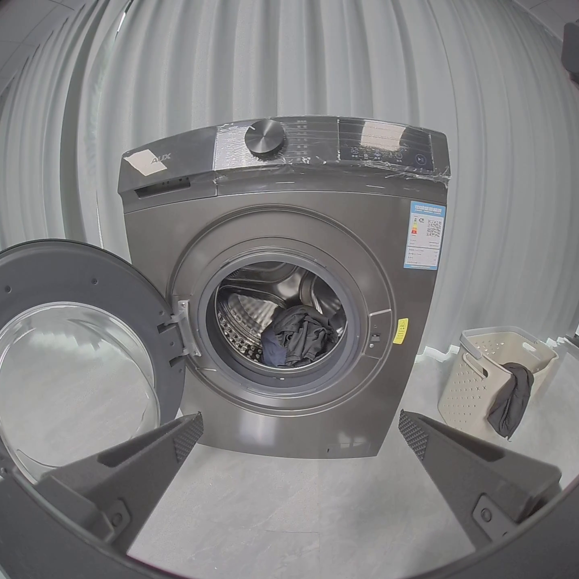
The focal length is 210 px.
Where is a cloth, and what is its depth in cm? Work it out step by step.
Location: (303, 333)
Endpoints: (298, 305), (300, 365)
Size in pixels = sqrt((300 - 298)**2 + (365 - 305)**2) = 60 px
True size ~ 16.8 cm
Depth = focal length * true size / size in pixels = 210 * 16.8 / 60 = 58.8 cm
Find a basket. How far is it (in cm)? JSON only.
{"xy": [478, 376], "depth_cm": 50.5}
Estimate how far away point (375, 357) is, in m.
0.409
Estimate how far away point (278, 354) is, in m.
0.572
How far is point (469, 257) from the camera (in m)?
0.826
